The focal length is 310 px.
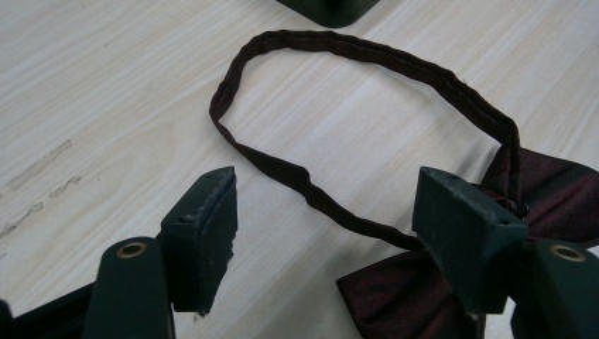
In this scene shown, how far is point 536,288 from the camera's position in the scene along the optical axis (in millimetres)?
59

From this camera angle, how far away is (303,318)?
5.16 inches

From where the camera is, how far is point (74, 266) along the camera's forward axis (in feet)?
0.48

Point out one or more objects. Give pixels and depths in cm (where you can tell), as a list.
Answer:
- dark bow tie (537, 205)
- thin loop strap (368, 57): 18.6 cm

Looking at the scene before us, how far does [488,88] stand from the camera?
0.17 metres

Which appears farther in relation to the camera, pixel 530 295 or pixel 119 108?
pixel 119 108

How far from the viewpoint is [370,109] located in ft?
0.57

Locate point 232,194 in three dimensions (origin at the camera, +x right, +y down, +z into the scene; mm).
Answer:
(-21, 8, 95)

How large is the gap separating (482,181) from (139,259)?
15.2cm

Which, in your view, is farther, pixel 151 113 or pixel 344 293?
pixel 151 113

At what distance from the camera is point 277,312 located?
133 mm

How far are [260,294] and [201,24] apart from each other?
182mm

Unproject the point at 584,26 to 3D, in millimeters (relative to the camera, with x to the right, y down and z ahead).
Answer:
(175, -89, 188)

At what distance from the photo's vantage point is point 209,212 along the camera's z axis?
7.7cm

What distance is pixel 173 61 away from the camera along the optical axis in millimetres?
201

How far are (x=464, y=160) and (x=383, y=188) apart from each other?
0.04 meters

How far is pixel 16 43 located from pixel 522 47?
34.1 centimetres

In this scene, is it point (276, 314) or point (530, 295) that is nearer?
point (530, 295)
